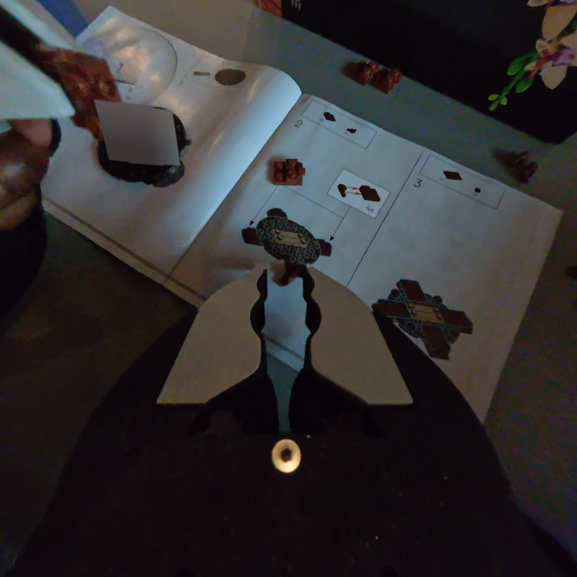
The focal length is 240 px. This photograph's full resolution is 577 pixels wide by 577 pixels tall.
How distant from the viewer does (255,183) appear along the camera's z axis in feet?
0.557

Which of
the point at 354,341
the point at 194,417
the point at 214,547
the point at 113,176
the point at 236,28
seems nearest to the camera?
the point at 214,547

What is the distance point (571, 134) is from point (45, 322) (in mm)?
359

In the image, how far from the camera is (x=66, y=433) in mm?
135

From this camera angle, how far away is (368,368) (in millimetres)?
72

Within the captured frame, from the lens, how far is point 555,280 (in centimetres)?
14.9

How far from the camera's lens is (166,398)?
0.063 meters

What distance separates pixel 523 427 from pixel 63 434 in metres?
0.253

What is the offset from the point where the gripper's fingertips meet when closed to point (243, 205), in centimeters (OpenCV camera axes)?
(-3.0, -4.7, 2.3)

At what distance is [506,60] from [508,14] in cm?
2.2

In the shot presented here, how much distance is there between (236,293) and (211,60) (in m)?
0.215

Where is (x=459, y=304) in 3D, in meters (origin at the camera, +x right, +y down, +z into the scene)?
(0.104, 0.010, 0.147)

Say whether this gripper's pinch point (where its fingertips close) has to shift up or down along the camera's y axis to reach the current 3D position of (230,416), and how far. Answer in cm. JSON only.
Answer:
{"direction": "down", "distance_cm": 4.2}

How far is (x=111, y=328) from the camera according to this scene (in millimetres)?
148

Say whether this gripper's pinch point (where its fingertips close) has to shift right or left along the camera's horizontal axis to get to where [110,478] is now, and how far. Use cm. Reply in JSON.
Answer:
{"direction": "left", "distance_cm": 3.5}

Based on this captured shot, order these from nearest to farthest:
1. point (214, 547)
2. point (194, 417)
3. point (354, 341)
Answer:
point (214, 547), point (194, 417), point (354, 341)

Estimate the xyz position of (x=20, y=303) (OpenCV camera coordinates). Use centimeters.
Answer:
(-16.9, 0.9, 15.3)

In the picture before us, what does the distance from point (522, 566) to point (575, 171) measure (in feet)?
0.783

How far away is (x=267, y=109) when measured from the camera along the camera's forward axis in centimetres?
17.8

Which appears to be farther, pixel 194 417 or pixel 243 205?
pixel 243 205

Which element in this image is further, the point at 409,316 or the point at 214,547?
the point at 409,316

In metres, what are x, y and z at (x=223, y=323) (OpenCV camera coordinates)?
(-0.023, 0.013, 0.087)

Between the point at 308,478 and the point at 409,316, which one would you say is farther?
the point at 409,316

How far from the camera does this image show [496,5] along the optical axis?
0.134m

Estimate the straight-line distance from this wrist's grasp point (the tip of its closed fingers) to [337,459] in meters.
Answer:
0.105

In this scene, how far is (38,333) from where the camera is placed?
148 millimetres
